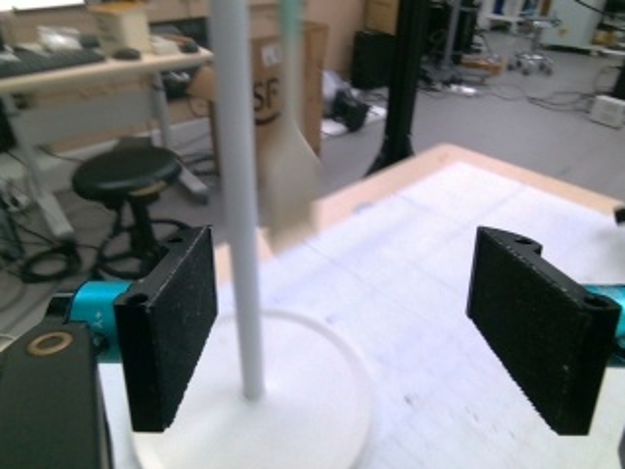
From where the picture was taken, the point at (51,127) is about 175.8 cm away.
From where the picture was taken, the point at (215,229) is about 171.8 cm away.
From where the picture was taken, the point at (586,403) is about 7.3 cm away.
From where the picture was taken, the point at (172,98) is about 267.3 cm away.
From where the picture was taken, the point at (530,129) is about 272.7 cm away.
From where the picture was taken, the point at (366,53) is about 316.5 cm away.
